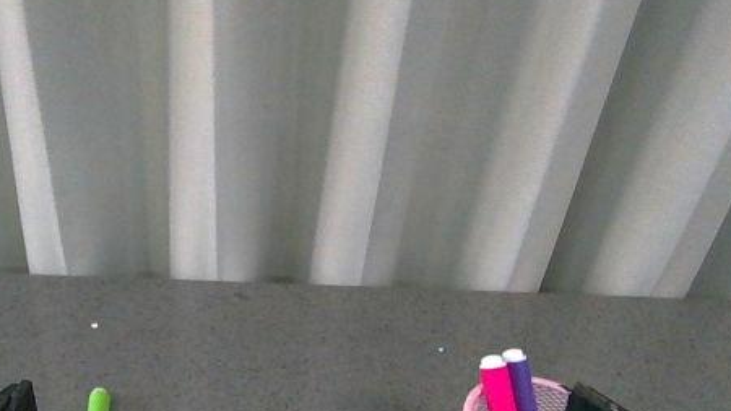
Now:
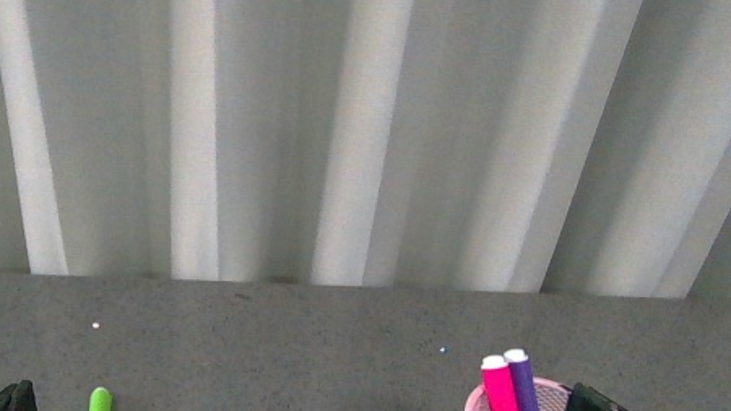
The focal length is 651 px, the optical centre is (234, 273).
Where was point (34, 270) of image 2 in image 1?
[33, 270]
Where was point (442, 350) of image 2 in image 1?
[441, 349]
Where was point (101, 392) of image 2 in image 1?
[100, 392]
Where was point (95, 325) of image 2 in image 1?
[93, 325]
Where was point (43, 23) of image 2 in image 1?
[41, 23]
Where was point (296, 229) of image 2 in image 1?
[295, 229]
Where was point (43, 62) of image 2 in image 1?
[41, 62]
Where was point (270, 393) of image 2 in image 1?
[269, 393]
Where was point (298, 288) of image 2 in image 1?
[296, 288]
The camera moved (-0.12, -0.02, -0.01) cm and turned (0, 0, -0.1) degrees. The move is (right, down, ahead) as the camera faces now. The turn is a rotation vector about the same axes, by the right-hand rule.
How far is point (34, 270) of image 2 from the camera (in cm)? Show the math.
Same point in image 1: (33, 270)
Lens distortion: small
Without the rotation = (33, 270) rotated by (0, 0, 0.1) degrees = (33, 270)
Shift in x = 33 − 34 = -1 px, too small to triangulate
Depth ≈ 66.3 cm
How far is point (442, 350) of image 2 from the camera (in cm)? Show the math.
Same point in image 1: (441, 349)
Lens distortion: small
Without the rotation = (441, 349) rotated by (0, 0, 0.1) degrees = (441, 349)
Shift in x = 441 − 442 = -1 px, too small to triangulate
Depth ≈ 58.1 cm
